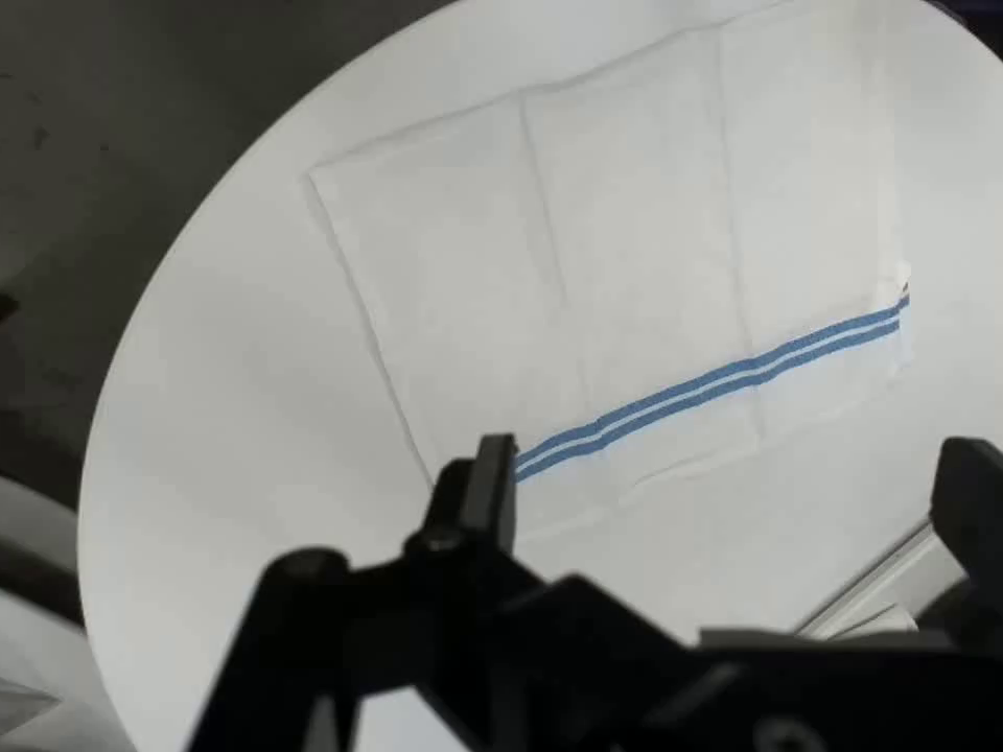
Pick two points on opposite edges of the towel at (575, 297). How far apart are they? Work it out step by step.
Actual size ≈ 39.8 cm
Opposite edges: (384, 365), (890, 188)
Size in pixels = sqrt((890 - 384)^2 + (365 - 188)^2) = 536 px
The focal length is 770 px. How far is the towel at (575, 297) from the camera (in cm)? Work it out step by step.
Depth = focal length * actual size / size in pixels = 770 * 39.8 / 536 = 57.2 cm
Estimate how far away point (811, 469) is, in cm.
66.2
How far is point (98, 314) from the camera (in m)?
1.232
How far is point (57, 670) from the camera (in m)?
0.697
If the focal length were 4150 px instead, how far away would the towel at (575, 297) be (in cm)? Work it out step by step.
Depth = focal length * actual size / size in pixels = 4150 * 39.8 / 536 = 308.2 cm
